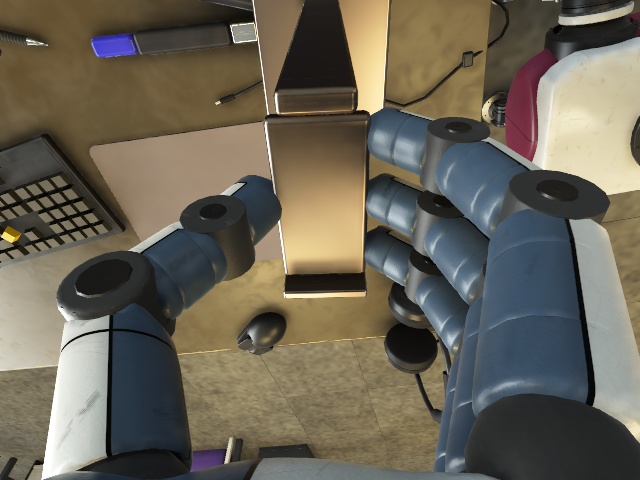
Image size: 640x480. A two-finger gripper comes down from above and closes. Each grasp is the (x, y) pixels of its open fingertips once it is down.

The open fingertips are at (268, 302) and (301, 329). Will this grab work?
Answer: No

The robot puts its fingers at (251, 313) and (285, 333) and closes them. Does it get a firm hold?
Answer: Yes

